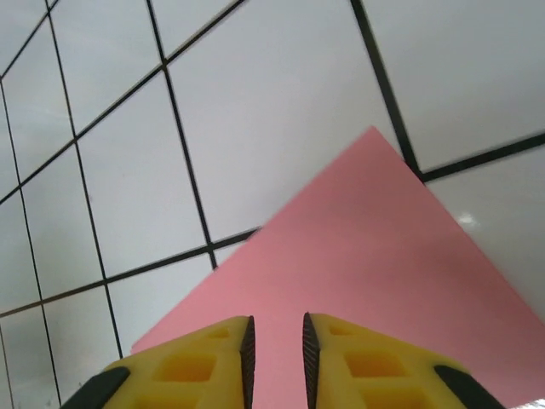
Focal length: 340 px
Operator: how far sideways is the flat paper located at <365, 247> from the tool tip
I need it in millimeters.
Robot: 32 to the right
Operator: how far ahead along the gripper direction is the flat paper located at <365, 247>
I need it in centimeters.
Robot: 3.6
